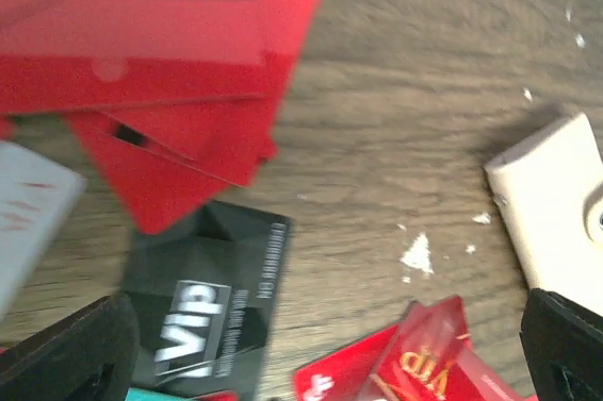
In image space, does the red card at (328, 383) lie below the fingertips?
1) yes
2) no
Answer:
1)
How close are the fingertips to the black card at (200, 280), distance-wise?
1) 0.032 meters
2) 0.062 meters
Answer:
2)
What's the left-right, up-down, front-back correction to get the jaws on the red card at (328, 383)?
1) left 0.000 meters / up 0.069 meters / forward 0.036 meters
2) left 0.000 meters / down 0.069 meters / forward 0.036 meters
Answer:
2)
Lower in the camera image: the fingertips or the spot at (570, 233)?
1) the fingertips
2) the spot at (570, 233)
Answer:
1)
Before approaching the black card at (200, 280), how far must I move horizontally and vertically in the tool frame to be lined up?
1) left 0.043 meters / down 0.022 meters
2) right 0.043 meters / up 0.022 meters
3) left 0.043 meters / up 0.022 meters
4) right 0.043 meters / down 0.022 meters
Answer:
1)
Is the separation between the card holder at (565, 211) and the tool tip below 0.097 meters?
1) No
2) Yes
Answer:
1)
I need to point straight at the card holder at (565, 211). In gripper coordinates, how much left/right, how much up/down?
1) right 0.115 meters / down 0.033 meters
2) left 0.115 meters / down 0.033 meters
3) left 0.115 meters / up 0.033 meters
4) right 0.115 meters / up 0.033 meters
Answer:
1)
